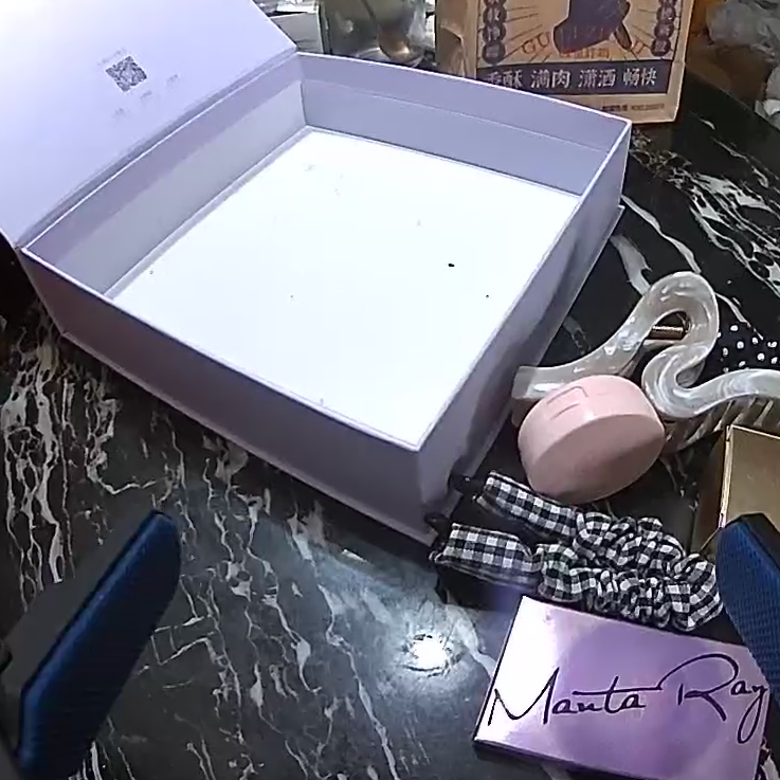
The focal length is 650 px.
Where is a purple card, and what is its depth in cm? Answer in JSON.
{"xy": [626, 701], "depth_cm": 16.8}
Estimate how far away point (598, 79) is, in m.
0.390
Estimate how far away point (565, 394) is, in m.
0.210
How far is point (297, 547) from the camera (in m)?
0.224
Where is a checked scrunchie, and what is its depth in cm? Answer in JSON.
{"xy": [573, 552], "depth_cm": 19.7}
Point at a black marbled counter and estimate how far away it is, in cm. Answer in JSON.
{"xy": [255, 732], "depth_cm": 17.6}
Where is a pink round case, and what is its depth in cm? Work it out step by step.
Position in the image: (588, 436)
Edge pixels: (525, 474), (651, 404)
Size in pixels = sqrt((651 - 525)**2 + (474 - 404)**2) = 144 px
True size ~ 4.8 cm
Distance from the camera = focal length * true size / size in pixels = 650 * 4.8 / 144 = 21.7 cm
